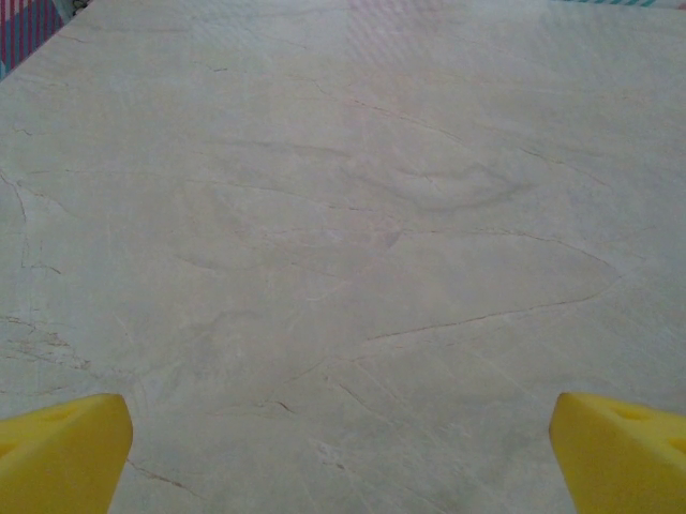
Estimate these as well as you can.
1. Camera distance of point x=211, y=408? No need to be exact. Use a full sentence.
The distance between the lens and point x=211, y=408 is 0.15 meters.
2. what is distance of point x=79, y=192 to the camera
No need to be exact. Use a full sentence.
Point x=79, y=192 sits 0.21 meters from the camera.
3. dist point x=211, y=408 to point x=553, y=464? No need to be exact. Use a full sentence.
The Euclidean distance from point x=211, y=408 to point x=553, y=464 measures 0.12 meters.
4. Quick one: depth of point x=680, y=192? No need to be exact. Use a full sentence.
From the lens, point x=680, y=192 is about 0.22 meters away.
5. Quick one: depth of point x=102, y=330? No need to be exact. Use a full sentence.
The photo places point x=102, y=330 at a depth of 0.16 meters.
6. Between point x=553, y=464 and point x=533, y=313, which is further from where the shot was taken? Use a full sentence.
Between point x=553, y=464 and point x=533, y=313, the one that lies farther from the camera is point x=533, y=313.
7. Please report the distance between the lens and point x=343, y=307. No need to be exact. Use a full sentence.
Point x=343, y=307 has a depth from the camera of 0.17 meters.
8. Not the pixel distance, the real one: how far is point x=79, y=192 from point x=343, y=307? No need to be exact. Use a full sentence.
distance from point x=79, y=192 to point x=343, y=307 is roughly 0.15 meters
